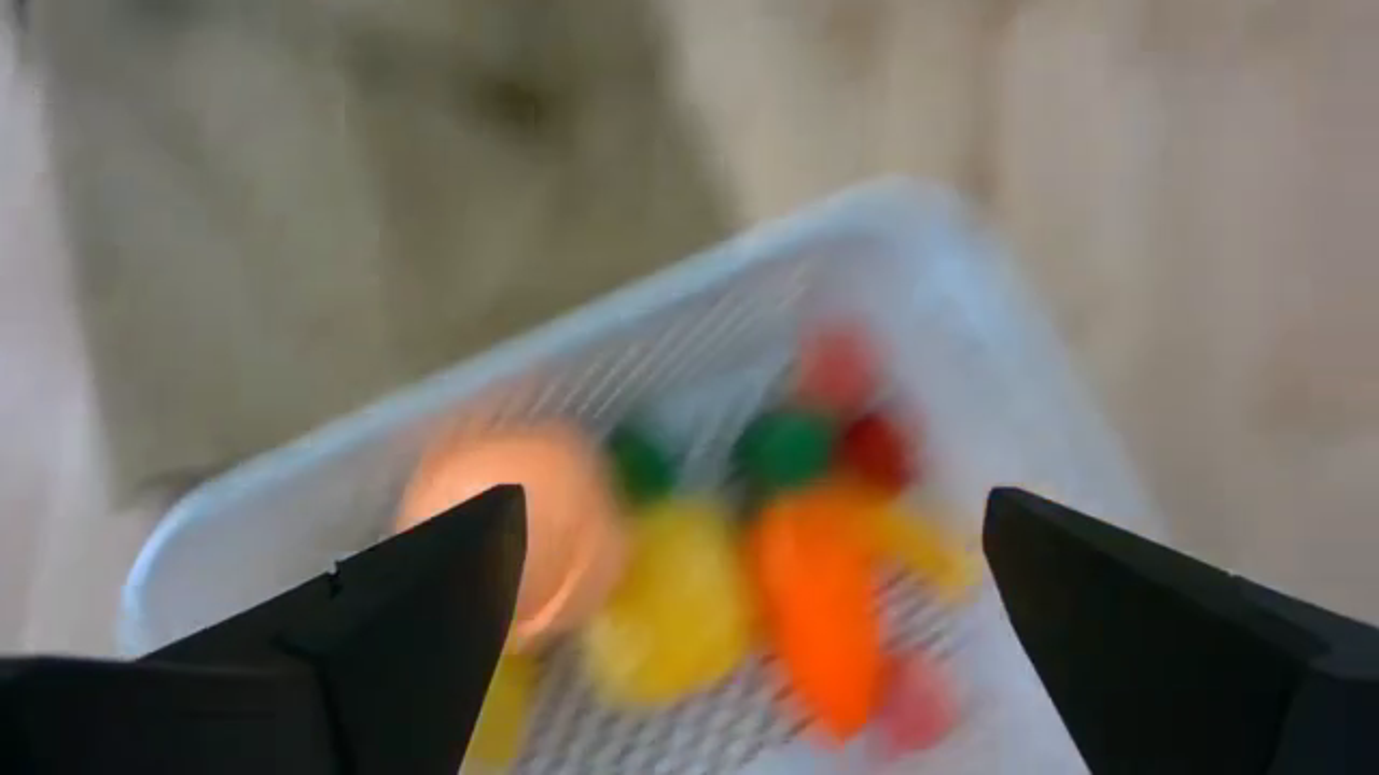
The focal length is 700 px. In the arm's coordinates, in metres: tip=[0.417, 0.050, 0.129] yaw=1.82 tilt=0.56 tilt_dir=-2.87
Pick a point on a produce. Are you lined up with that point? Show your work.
Produce: at (712, 562)
Spot straight below the gripper: (738, 528)
Error right in the picture ≈ -0.008 m
Error up in the picture ≈ -0.009 m
Picture right, in the arm's axes = (cos(yaw), sin(yaw)) = (cos(1.82), sin(1.82)) = (-0.247, 0.969)
Picture up, in the arm's axes = (-sin(yaw), cos(yaw)) = (-0.969, -0.247)
Move = error right · picture right + error up · picture up = -0.008 · (-0.247, 0.969) + (-0.009) · (-0.969, -0.247) = (0.011, -0.006) m
Goal = tip + move = (0.417, 0.050) + (0.011, -0.006) = (0.428, 0.044) m
Length of the move = √(0.011² + (-0.006)²) = 0.013 m
Lined up (within 0.02 m)? 0.013 < 0.02, so yes
